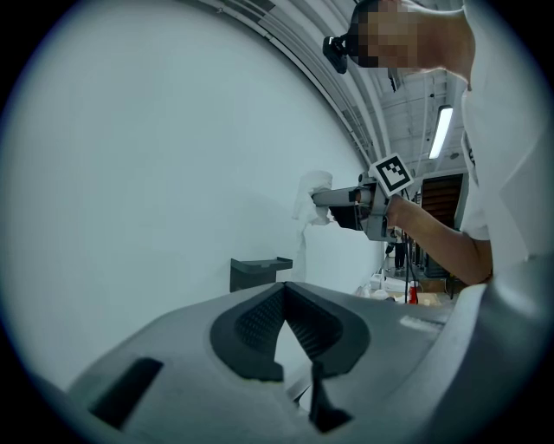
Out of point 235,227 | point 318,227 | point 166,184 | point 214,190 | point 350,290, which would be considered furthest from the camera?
point 350,290

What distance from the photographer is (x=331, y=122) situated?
1121 millimetres

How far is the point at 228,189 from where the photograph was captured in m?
0.352

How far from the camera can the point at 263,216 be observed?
43.7 cm

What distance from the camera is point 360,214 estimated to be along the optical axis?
0.823 feet

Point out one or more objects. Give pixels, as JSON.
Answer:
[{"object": "dark wall bracket", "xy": [260, 272]}]

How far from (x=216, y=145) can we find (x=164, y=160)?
0.152 m

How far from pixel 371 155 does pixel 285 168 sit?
2384mm

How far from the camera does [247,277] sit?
1.139ft

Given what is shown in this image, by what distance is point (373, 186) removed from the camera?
0.201m

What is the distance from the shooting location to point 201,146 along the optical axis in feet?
0.977

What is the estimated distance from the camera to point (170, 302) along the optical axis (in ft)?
0.720

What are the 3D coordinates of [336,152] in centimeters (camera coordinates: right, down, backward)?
(52.7, -63.2, -106.1)

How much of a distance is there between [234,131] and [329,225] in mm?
701

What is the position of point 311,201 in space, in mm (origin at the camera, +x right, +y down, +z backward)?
(62, -38, -246)

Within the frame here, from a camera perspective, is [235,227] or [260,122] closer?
[235,227]

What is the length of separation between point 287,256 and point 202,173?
1.335 ft

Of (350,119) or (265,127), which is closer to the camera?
(265,127)
